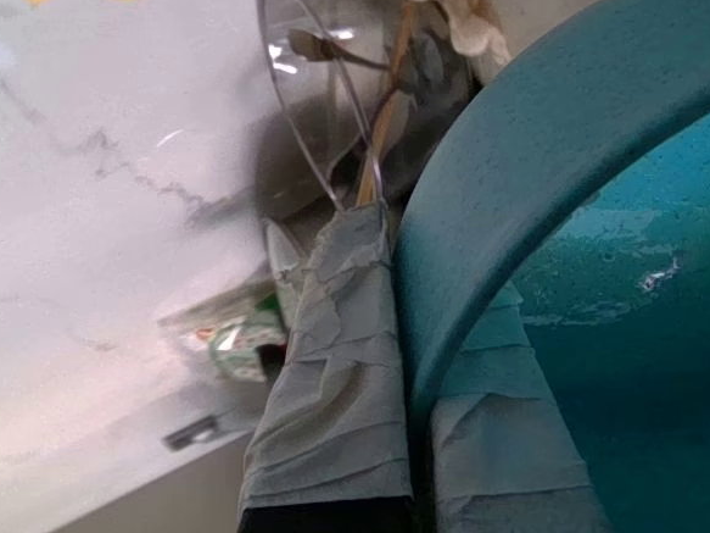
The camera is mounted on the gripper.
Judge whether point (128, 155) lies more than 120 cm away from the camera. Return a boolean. False
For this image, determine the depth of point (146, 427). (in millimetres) 1230 mm
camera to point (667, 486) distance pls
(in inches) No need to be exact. 7 in
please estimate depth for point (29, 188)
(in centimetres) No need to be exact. 59 cm
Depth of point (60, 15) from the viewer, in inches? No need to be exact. 18 in
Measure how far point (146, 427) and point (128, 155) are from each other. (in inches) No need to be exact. 28 in
